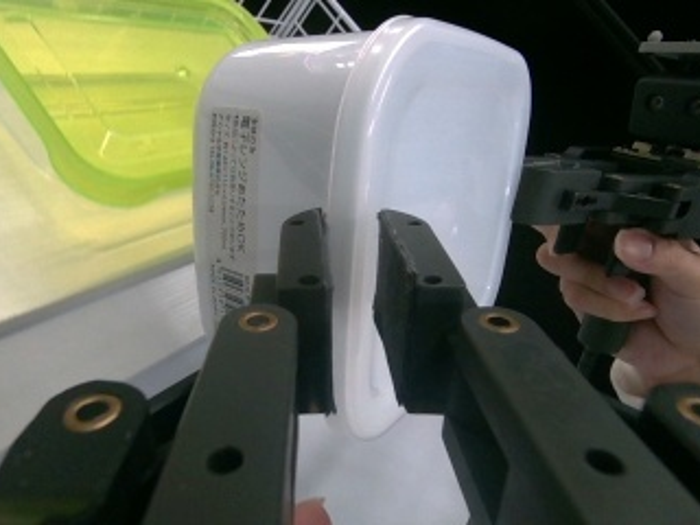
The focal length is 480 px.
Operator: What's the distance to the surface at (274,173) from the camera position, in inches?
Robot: Roughly 5.9 in
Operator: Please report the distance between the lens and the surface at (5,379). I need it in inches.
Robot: Roughly 11.6 in
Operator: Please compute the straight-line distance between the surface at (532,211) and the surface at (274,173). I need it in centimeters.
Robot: Roughly 10.9 cm
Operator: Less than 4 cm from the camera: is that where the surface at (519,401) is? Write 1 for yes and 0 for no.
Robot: 0
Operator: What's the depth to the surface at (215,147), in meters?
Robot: Roughly 0.163 m
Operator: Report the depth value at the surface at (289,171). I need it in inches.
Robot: Roughly 5.7 in
